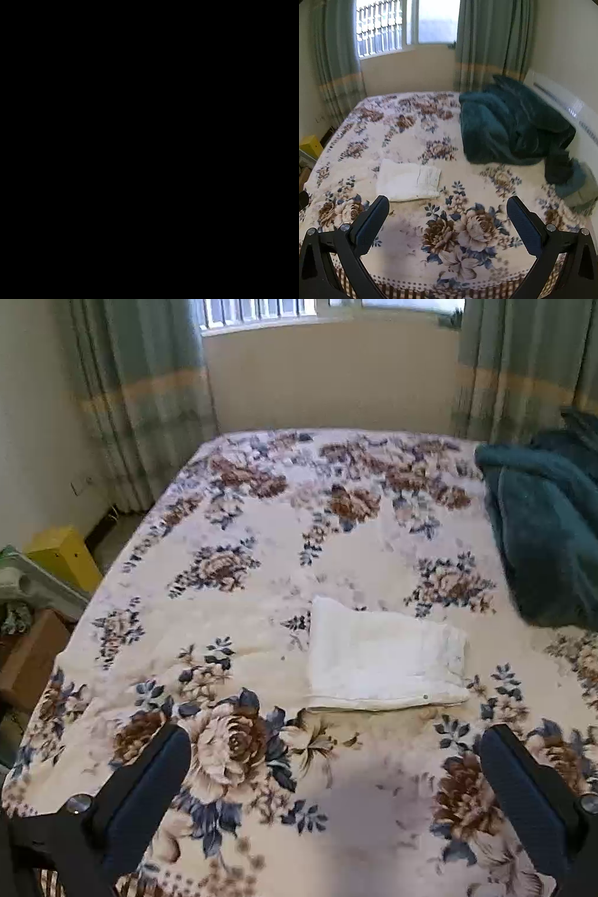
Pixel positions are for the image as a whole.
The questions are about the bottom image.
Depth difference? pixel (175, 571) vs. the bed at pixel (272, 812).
396 millimeters
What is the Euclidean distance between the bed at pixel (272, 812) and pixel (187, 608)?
471 millimeters
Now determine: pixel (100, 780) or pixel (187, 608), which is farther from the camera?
pixel (187, 608)
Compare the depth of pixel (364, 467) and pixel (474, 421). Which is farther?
pixel (474, 421)
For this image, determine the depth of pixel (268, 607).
754 millimeters
